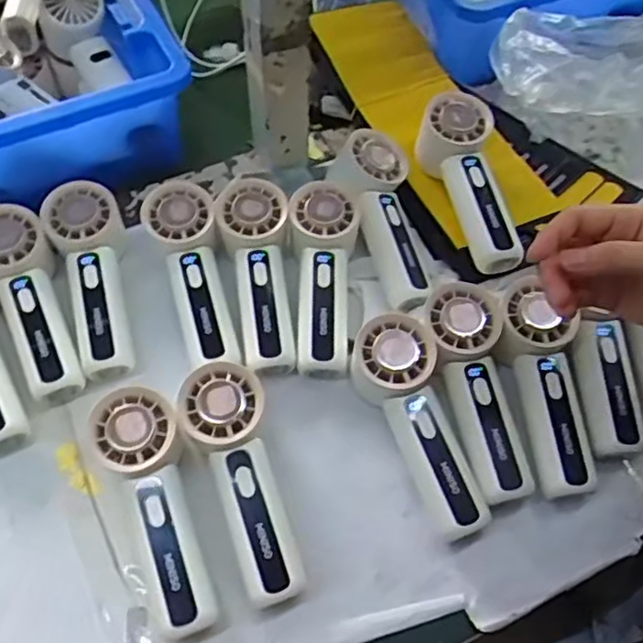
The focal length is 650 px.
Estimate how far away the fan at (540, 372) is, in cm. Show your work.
Edge pixels: (530, 273), (555, 497)
True size ≈ 17.1 cm
Size in the image = √((555 − 530)² + (497 − 273)²) = 225 px
Depth = focal length × true size / size in the image = 650 × 17.1 / 225 = 49.4 cm
